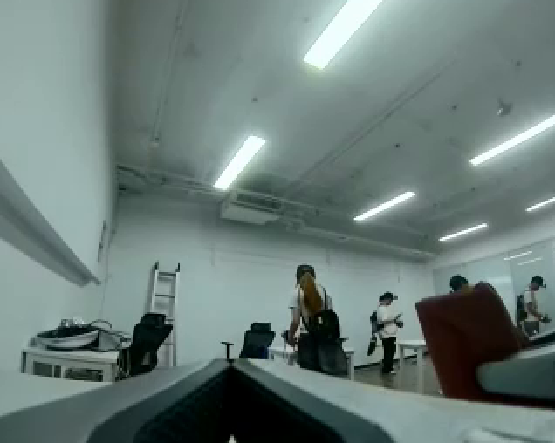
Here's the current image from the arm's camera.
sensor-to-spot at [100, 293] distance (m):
3.00
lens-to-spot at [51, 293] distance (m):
1.48
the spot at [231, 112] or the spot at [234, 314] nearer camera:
spot at [231, 112]
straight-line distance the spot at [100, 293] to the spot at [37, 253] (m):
2.18
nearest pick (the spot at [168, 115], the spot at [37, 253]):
spot at [37, 253]
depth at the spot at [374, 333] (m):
4.48
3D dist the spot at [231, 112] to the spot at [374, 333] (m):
4.28
